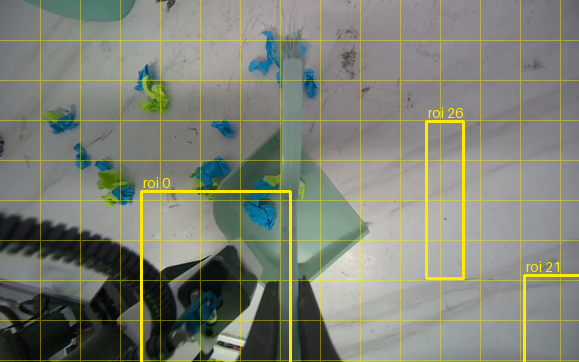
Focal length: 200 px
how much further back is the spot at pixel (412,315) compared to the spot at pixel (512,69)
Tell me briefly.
Roughly 3.9 cm.
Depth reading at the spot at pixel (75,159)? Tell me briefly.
34.4 cm or so.
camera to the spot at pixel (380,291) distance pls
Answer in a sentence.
The camera is 22.6 cm from the spot at pixel (380,291).
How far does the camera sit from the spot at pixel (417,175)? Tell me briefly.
Maybe 20.7 cm.
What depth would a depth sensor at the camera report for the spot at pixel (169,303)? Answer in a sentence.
The camera is 8.8 cm from the spot at pixel (169,303).
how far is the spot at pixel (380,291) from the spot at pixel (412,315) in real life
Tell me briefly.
~3.8 cm
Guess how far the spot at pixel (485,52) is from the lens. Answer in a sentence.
The depth is 18.4 cm.
